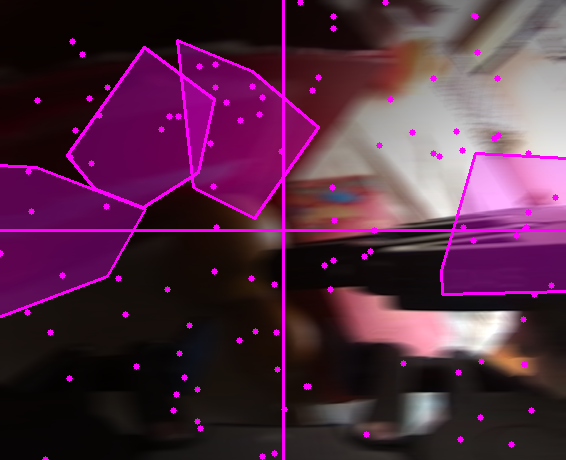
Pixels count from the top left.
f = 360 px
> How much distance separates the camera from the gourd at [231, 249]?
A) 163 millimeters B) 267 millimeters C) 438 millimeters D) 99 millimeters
A
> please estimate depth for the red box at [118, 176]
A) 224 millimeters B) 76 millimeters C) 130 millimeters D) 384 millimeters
C
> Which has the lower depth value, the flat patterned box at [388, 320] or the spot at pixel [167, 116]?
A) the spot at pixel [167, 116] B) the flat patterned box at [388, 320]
A
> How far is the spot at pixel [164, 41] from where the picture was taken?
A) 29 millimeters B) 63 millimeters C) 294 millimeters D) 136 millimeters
C
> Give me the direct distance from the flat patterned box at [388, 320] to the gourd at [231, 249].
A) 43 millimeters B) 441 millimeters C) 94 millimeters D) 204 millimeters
C
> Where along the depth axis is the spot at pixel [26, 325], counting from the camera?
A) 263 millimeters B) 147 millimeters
B
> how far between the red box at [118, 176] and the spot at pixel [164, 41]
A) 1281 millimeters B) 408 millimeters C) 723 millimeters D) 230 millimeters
D
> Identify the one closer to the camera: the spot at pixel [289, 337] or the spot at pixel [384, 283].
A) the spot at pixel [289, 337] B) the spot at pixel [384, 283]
B
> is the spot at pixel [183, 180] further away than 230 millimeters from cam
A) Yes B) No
B
